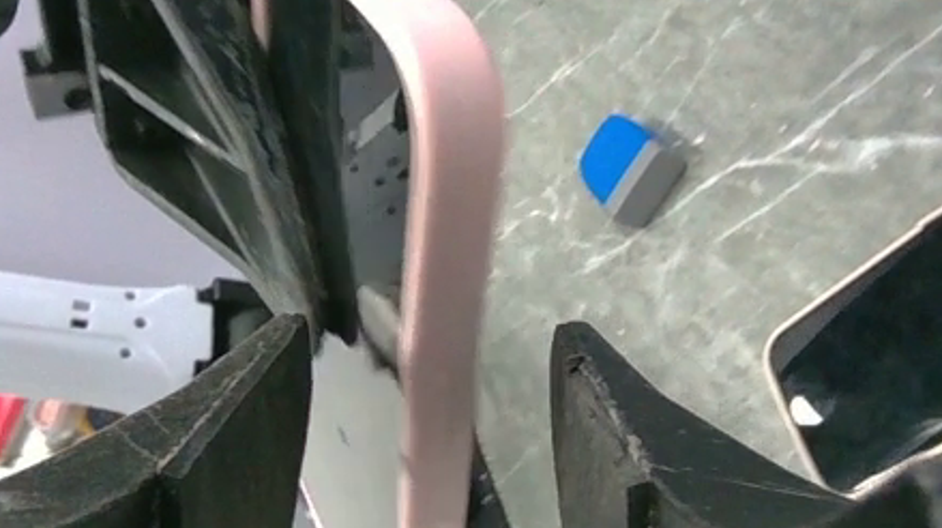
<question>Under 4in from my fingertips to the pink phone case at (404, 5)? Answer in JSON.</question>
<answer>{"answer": true}</answer>
